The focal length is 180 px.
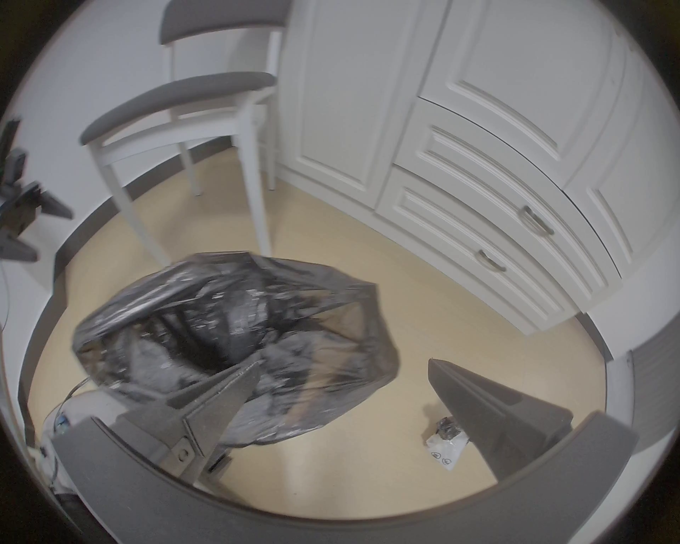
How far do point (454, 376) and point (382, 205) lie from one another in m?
0.573

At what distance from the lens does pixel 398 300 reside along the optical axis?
1.721ft

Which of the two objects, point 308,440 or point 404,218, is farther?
point 404,218

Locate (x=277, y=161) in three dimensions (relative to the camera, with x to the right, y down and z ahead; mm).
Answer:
(-262, -467, 670)

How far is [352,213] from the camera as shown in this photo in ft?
2.218

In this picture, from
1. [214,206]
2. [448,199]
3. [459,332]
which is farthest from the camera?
[214,206]

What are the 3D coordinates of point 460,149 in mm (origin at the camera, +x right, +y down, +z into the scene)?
(279, -283, 325)

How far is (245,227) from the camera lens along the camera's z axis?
57.3cm

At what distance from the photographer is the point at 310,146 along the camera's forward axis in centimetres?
55.2

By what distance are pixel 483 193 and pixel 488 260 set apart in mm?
207

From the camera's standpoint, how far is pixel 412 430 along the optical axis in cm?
33.5

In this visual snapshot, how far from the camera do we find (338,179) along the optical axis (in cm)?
58.9

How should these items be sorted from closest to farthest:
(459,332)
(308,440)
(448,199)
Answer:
(308,440)
(448,199)
(459,332)

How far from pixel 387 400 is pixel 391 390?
0.025m

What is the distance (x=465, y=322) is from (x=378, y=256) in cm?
37.0

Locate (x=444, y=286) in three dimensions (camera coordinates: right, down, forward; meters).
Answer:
(0.364, 0.047, 0.586)

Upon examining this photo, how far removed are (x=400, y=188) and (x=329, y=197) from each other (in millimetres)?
292

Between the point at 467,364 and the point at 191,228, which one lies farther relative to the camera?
the point at 191,228

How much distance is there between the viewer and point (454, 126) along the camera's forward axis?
0.300 meters

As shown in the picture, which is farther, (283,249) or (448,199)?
(283,249)

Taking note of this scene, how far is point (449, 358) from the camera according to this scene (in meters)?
0.448

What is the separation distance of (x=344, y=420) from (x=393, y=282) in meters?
0.402

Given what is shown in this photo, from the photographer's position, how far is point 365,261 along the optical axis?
582 mm
